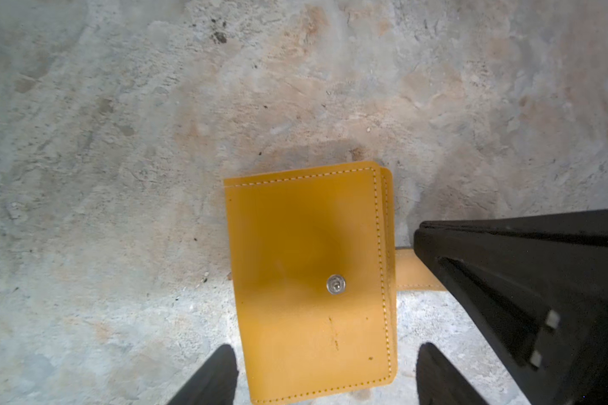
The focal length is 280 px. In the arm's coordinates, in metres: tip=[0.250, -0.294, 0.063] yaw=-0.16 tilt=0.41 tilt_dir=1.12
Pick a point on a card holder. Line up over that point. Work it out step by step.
Card holder: at (311, 277)
Spot straight below the gripper: (319, 305)
Error right in the image ≈ -0.004 m
Error up in the image ≈ 0.013 m
Image right, in the arm's axes = (cos(yaw), sin(yaw)) = (cos(-0.16), sin(-0.16)) = (0.987, -0.159)
Image up, in the arm's axes = (-sin(yaw), cos(yaw)) = (0.159, 0.987)
Move = error right × image right + error up × image up = -0.004 × (0.987, -0.159) + 0.013 × (0.159, 0.987) = (-0.002, 0.013) m
Target = tip + move = (0.250, -0.294) + (-0.002, 0.013) = (0.248, -0.281) m
Distance to move = √((-0.002)² + 0.013²) = 0.013 m
Lined up before moving (within 0.02 m)? 0.013 < 0.02, so yes
